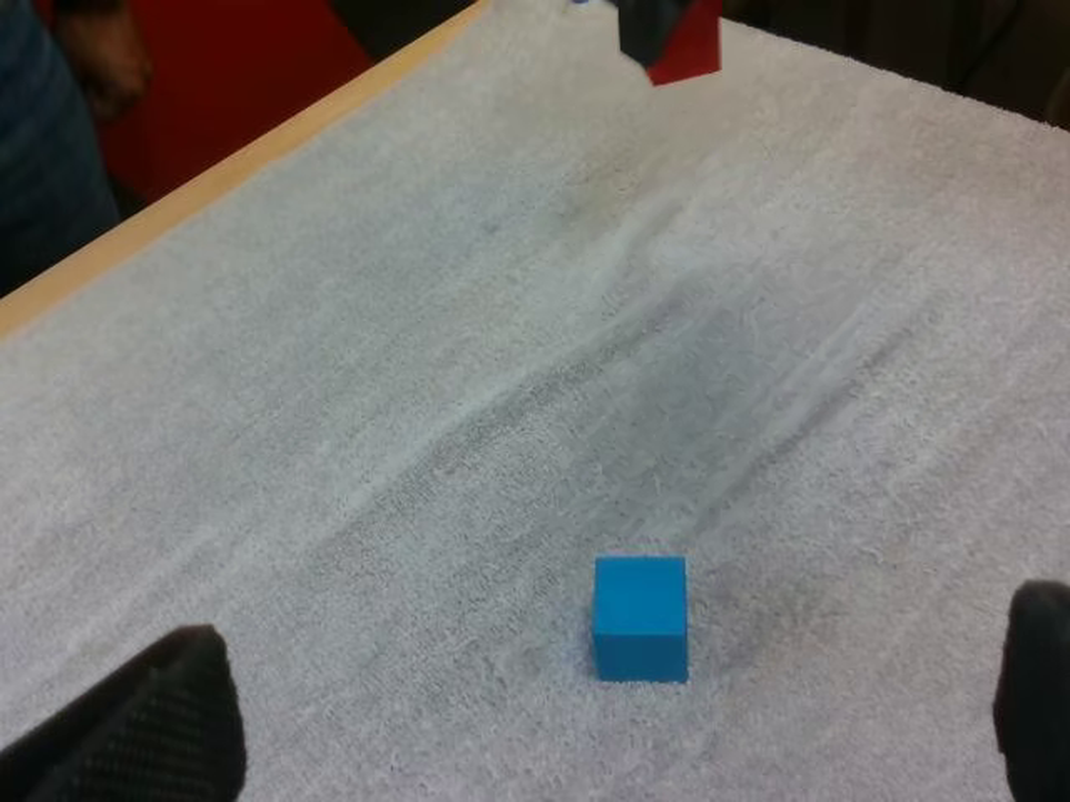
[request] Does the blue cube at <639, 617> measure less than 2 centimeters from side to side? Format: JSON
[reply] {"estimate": false}
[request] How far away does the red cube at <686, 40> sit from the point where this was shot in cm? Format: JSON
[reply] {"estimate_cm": 52.0}
